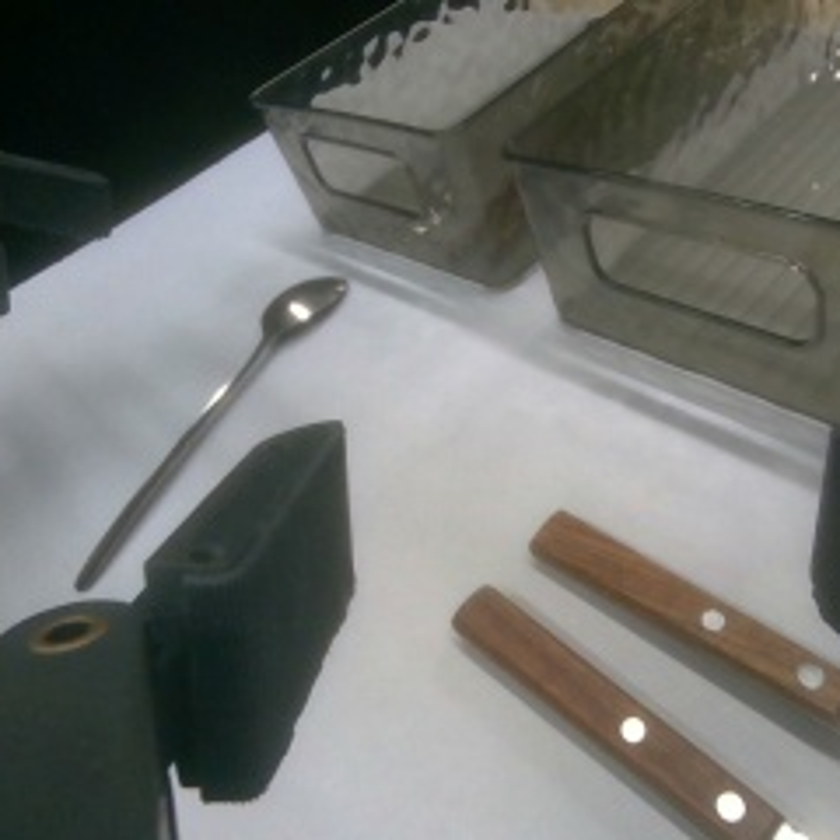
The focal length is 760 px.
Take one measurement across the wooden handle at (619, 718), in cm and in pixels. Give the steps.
True span ≈ 1.3 cm
Edges: (599, 744), (634, 700)
Span in pixels = sqrt((634 - 599)^2 + (744 - 700)^2) = 56 px
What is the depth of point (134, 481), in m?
0.314
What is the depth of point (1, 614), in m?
0.282
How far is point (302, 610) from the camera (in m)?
0.077
